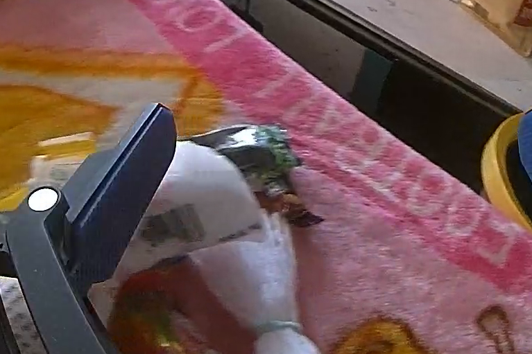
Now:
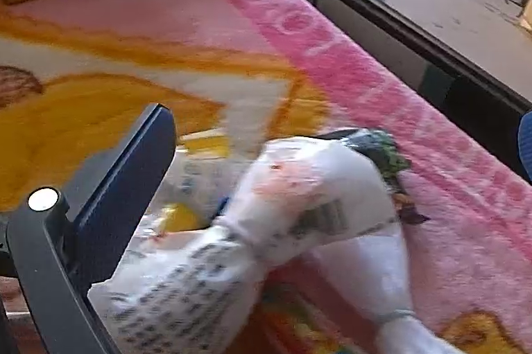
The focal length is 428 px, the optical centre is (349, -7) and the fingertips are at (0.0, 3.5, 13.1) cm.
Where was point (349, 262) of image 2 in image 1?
[227, 268]
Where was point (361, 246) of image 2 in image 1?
[240, 252]
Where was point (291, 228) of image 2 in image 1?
[143, 235]
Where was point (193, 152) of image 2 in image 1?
[57, 155]
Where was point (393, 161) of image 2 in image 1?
[280, 159]
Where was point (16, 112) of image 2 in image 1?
out of view
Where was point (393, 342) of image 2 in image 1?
out of view
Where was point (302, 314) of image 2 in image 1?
[164, 324]
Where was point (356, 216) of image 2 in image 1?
[213, 221]
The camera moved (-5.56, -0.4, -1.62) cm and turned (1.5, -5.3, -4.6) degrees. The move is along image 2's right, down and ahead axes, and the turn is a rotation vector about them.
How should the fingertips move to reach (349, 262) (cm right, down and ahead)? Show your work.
In image 1: (227, 268)
Lens distortion: too large to triangulate
Estimated depth ≈ 19.2 cm
Right of the camera ≈ 0.0 cm
Down from the camera ≈ 14.1 cm
Offset = (right, down, depth) - fingertips = (0.0, 14.1, 19.2) - (0.0, 3.5, 13.1) = (0.0, 10.6, 6.1) cm
Between the fingers? no
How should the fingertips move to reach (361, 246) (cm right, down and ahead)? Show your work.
In image 1: (240, 252)
Lens distortion: too large to triangulate
Estimated depth ≈ 19.9 cm
Right of the camera ≈ 0.7 cm
Down from the camera ≈ 13.6 cm
Offset = (right, down, depth) - fingertips = (0.7, 13.6, 19.9) - (0.0, 3.5, 13.1) = (0.7, 10.1, 6.8) cm
Between the fingers? no
